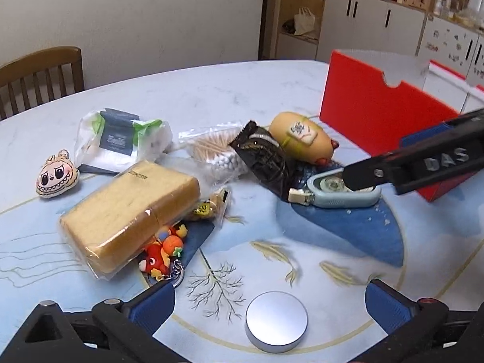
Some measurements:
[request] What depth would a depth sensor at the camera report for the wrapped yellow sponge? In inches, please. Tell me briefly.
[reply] Somewhere near 7.7 inches.
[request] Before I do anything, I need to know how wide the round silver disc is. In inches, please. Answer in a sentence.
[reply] I'd put it at 1.6 inches.
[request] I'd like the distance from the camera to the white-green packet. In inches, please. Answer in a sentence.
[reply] I'd estimate 10.7 inches.
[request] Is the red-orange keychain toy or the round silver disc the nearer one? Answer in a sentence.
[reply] That's the round silver disc.
